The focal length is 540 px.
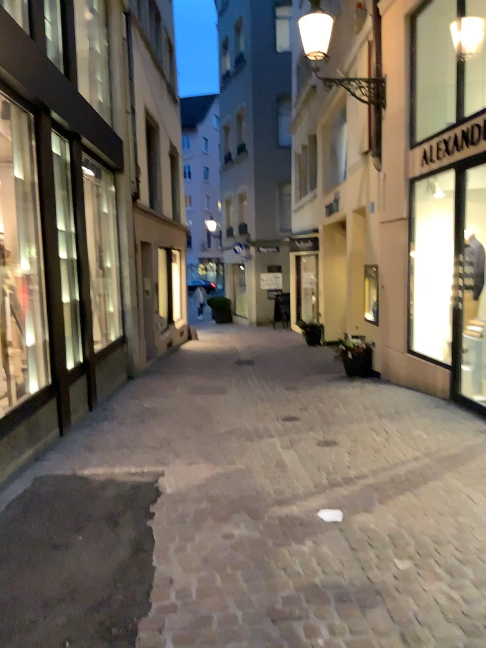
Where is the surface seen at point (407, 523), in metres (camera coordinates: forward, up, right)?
(3.05, -1.17, 0.94)

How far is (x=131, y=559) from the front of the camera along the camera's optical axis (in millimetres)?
2699

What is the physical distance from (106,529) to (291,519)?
3.46 feet

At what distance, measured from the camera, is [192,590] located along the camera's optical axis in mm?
2406

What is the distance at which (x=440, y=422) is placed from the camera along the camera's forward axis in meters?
4.95

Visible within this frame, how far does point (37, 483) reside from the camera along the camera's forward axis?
3.79 m

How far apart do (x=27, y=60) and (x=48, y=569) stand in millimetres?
3549

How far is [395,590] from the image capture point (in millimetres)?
2395

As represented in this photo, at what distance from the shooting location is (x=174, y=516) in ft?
10.5

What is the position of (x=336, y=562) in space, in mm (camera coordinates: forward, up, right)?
(2635, -1198, 463)

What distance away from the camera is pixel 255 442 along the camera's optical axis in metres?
4.74

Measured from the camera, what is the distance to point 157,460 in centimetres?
430

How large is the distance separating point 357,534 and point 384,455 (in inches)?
54.3

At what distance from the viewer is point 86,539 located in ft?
9.59

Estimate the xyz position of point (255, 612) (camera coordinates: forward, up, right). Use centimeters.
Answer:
(225, -123, 6)
